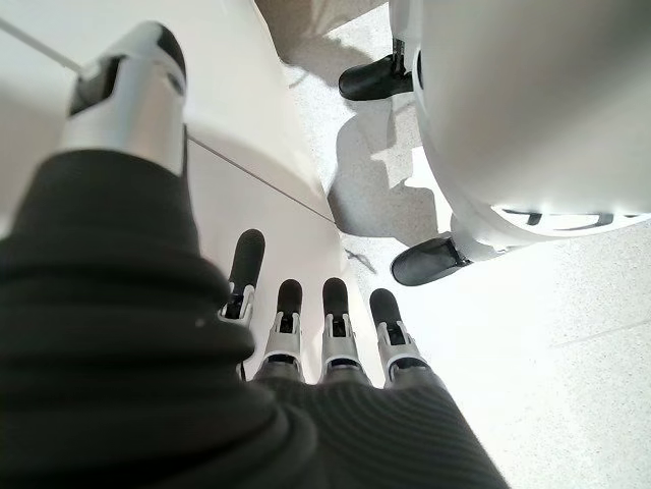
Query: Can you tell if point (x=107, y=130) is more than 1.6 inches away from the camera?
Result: yep
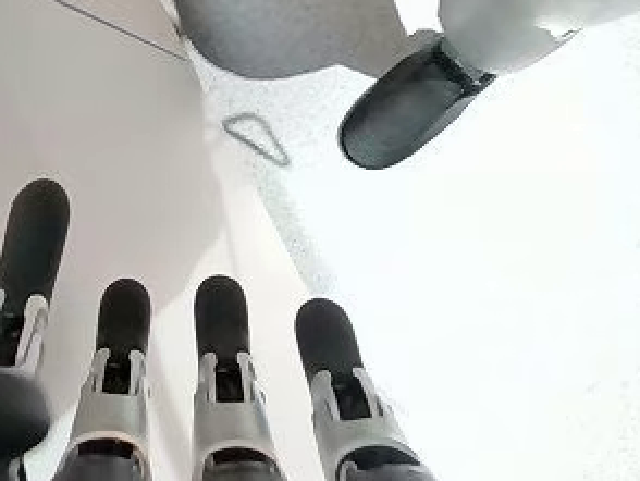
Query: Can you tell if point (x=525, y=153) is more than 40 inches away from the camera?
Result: nope
